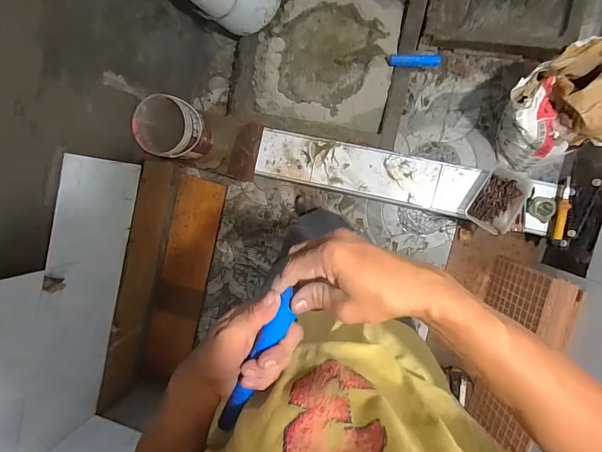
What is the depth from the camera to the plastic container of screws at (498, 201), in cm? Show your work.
Edge pixels: (517, 172), (483, 229)
Real size across the line of sight ≈ 19.6 cm
Size in pixels = sqrt((517 - 483)^2 + (229 - 172)^2) = 66 px
Focal length ≈ 350 px
Depth = focal length * real size / size in pixels = 350 * 19.6 / 66 = 103.9 cm
